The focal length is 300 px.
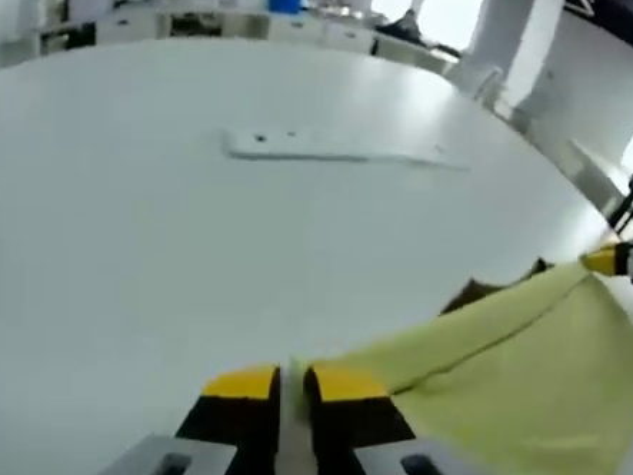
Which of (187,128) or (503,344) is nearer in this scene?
(503,344)

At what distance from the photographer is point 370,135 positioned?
331 millimetres

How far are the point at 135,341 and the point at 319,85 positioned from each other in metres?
0.437

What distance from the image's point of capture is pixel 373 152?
299mm

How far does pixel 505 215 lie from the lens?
285mm

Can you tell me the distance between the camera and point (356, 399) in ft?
0.289

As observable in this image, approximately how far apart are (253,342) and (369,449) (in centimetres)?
8.4

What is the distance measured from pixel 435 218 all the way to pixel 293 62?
1.475 ft

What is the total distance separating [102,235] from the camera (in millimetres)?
153

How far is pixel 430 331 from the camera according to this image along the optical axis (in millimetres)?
147

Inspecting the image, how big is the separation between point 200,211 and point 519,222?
31.7cm

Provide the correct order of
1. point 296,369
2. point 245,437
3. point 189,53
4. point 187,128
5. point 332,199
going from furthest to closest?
1. point 189,53
2. point 187,128
3. point 332,199
4. point 296,369
5. point 245,437

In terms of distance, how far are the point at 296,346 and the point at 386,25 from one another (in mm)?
2728

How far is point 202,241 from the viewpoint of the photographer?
170mm

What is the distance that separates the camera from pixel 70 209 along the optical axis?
0.521 ft

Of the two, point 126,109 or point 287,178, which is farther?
point 126,109

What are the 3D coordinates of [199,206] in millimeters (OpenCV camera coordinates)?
(-77, -20, 189)

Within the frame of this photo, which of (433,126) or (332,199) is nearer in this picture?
(332,199)

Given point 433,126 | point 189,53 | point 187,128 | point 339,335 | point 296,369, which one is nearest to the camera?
point 296,369

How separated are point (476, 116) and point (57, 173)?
0.745m

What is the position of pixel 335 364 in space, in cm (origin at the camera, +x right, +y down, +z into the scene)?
(0.9, 5.7, 12.8)

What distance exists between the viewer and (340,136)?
308 millimetres

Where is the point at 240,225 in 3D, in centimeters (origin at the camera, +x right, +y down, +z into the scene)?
(-4.7, -0.8, 18.6)
